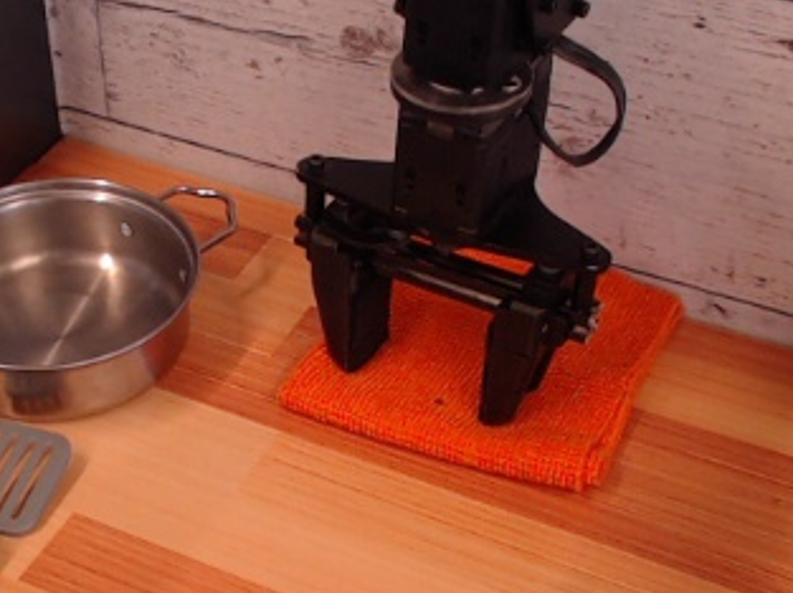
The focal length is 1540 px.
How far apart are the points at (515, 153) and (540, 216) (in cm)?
2.1
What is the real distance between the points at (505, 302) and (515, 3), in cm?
8.9
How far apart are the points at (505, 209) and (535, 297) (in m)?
0.030
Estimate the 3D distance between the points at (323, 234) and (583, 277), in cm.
8.4
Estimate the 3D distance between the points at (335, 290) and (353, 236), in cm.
1.8
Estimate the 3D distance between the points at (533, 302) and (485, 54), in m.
0.077
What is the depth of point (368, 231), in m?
0.488
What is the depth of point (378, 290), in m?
0.509
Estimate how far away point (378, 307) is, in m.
0.514
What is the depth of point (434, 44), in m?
0.421
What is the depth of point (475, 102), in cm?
42.3
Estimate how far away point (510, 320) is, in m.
0.459
